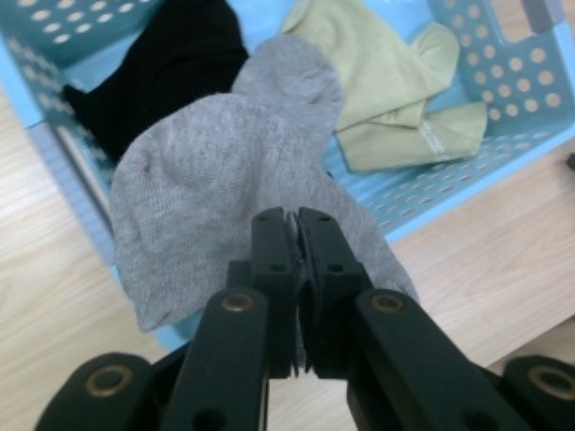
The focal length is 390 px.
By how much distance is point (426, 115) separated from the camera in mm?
306

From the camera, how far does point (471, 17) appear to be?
0.939 ft

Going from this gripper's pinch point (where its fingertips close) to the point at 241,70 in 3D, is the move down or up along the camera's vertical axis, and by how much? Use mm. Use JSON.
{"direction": "up", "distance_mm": 102}

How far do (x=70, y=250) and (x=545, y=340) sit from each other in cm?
45.8

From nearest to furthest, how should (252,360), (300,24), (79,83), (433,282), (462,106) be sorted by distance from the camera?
(252,360), (79,83), (300,24), (462,106), (433,282)

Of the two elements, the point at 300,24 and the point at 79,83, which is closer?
the point at 79,83

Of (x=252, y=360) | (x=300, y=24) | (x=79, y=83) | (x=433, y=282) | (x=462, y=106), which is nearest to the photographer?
(x=252, y=360)

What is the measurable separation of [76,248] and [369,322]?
0.843ft

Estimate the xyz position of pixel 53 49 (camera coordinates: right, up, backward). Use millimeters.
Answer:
(-149, 106, -234)

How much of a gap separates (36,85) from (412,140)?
244 mm

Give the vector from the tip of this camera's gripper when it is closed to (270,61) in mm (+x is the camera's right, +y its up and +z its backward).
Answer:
(-12, 114, -155)

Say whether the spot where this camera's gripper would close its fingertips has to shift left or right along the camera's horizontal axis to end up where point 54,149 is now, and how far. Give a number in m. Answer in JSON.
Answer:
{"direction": "left", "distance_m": 0.115}

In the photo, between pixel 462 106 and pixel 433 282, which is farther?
pixel 433 282

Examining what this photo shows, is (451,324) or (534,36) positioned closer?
(534,36)

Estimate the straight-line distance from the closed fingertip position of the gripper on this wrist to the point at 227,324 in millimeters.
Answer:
52

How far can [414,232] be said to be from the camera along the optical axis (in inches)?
13.00

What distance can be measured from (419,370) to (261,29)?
0.901 ft

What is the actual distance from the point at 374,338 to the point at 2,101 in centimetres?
29.1

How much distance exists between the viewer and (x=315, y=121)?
271 mm

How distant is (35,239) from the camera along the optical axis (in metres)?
0.258

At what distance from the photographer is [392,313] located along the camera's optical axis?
70 millimetres

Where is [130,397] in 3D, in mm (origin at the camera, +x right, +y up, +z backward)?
(-21, -24, -50)

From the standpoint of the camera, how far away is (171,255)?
0.396 feet

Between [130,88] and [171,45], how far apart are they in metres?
0.040

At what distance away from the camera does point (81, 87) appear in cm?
25.4

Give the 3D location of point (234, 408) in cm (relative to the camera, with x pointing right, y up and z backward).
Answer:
(-0.7, -2.4, -4.8)

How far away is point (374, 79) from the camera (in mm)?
286
